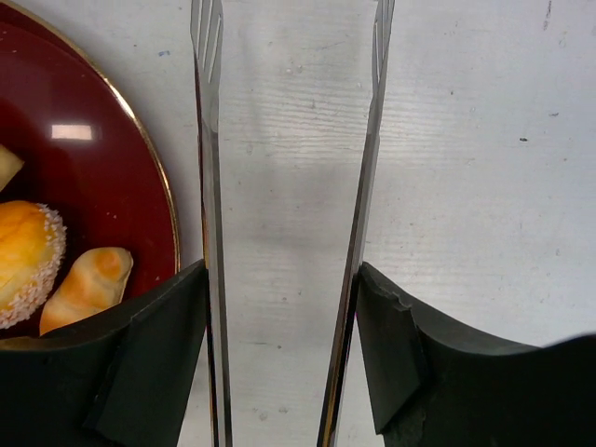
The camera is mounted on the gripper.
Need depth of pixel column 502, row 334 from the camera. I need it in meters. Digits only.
0.238

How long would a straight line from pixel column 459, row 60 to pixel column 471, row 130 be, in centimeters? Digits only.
4.2

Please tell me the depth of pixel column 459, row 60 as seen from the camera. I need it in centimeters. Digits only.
21.1

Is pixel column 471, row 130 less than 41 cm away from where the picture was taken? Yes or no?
yes

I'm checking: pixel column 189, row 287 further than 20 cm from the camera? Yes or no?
no

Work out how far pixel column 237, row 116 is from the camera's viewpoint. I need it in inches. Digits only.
8.8

